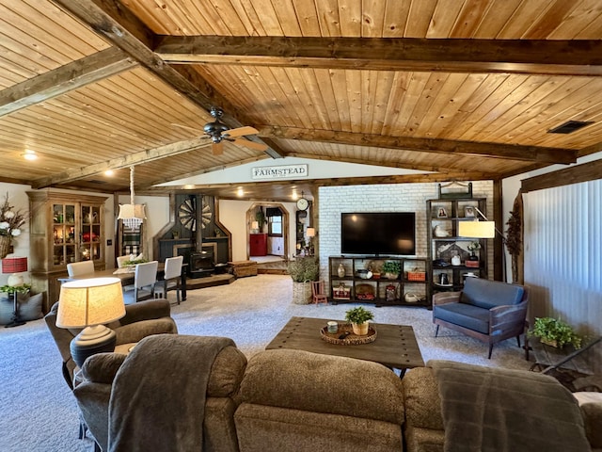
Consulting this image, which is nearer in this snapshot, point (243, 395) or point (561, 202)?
point (243, 395)

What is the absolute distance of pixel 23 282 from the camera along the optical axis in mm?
5195

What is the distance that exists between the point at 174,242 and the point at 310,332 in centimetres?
601

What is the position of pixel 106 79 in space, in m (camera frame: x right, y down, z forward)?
(-1.85, -1.40, 2.79)

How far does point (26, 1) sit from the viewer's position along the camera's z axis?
5.92 ft

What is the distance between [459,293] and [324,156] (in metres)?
3.47

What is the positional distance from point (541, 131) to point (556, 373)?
229 centimetres

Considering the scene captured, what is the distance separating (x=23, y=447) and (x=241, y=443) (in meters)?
2.05

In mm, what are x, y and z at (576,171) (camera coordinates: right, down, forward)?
(3158, -621, 3352)

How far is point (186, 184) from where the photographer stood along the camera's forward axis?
23.5 feet

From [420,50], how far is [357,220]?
4092 millimetres

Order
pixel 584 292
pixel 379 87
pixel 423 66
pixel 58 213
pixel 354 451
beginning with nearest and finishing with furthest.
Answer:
pixel 354 451, pixel 423 66, pixel 379 87, pixel 584 292, pixel 58 213

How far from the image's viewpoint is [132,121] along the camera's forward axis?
3736mm

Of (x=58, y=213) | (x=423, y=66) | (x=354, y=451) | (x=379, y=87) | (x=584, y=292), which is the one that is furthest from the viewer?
(x=58, y=213)

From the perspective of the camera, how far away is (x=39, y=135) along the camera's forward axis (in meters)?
3.68

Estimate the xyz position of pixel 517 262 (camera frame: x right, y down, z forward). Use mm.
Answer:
(3423, 572, 4609)

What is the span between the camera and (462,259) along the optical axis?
17.8 feet

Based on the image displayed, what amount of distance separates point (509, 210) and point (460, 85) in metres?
3.63

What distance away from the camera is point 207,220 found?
8.57 m

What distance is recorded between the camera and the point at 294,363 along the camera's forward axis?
1.34 metres

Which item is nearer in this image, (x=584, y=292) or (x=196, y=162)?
(x=584, y=292)

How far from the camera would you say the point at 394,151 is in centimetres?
480
